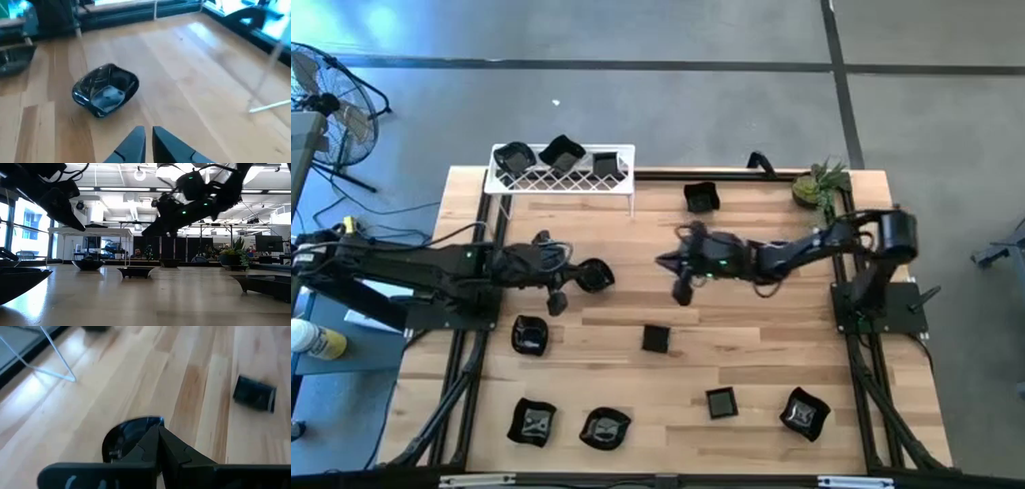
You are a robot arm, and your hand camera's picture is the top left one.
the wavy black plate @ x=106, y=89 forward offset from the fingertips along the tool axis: 164 mm
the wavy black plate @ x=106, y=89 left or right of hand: Left
